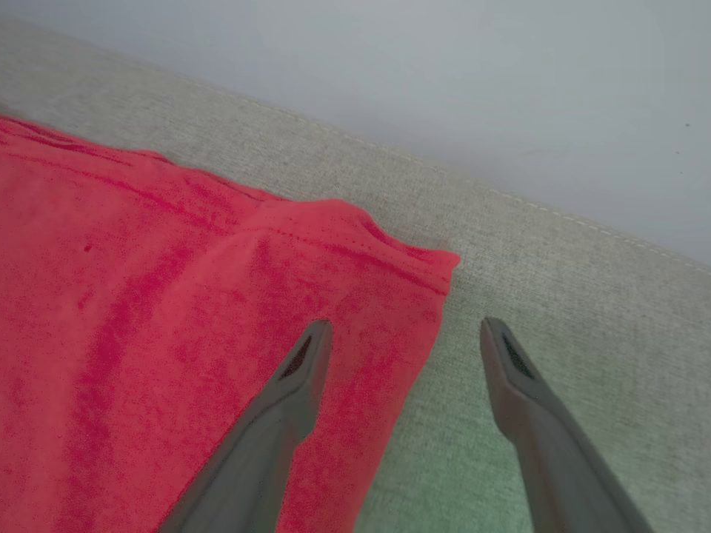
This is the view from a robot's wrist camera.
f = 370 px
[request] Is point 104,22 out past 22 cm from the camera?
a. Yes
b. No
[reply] a
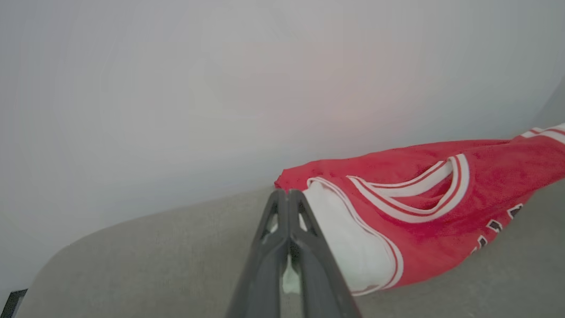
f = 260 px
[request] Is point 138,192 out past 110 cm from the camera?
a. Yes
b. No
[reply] b
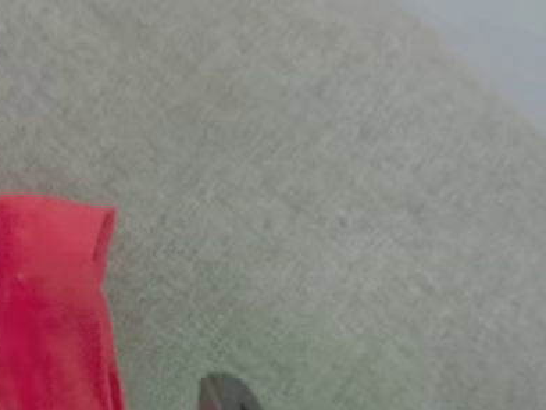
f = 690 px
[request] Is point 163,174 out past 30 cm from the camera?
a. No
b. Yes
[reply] a
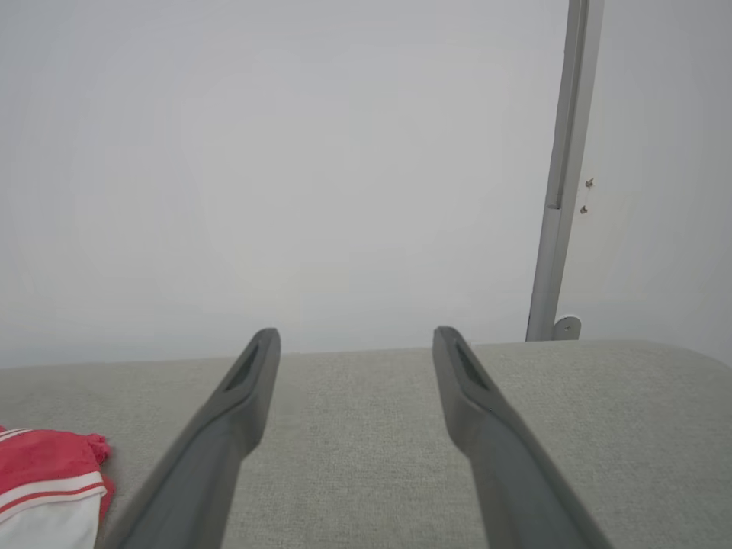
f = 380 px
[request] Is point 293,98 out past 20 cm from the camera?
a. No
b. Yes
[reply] b
